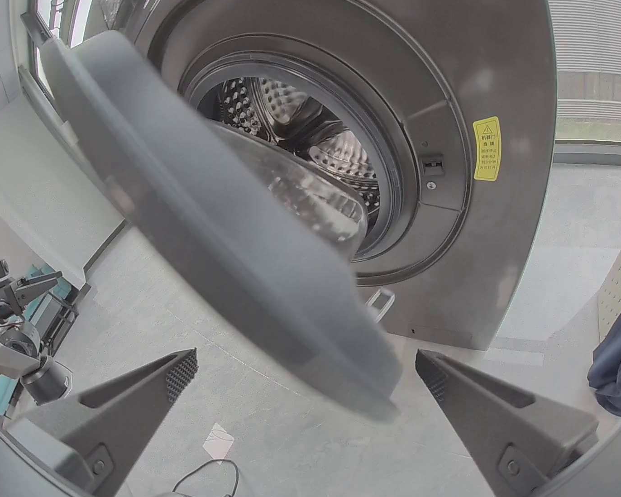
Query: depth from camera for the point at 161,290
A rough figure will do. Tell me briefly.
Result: The camera sees the point at 161,290 at a depth of 124cm.
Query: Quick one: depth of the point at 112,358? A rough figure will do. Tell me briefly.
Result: Seen from the camera, the point at 112,358 lies at a depth of 100cm.
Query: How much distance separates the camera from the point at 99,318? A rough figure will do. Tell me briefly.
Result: The estimated depth of the point at 99,318 from the camera is 134cm.
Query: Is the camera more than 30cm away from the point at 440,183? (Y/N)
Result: N
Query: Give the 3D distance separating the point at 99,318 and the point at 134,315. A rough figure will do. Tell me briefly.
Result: distance from the point at 99,318 to the point at 134,315 is roughly 55cm
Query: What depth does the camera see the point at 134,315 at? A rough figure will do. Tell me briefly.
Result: The depth of the point at 134,315 is 118cm.
